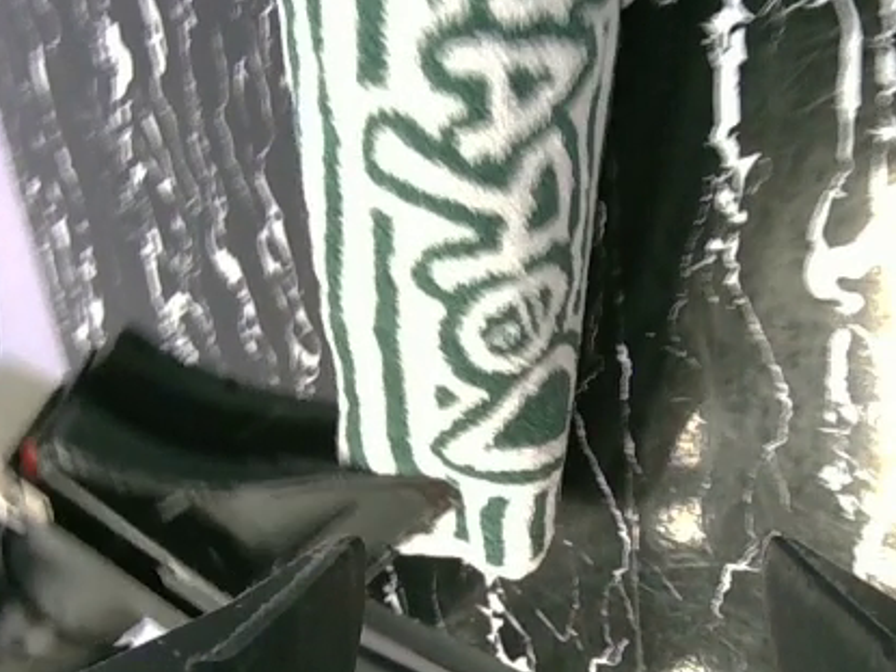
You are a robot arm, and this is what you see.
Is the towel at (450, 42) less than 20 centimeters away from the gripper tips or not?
yes
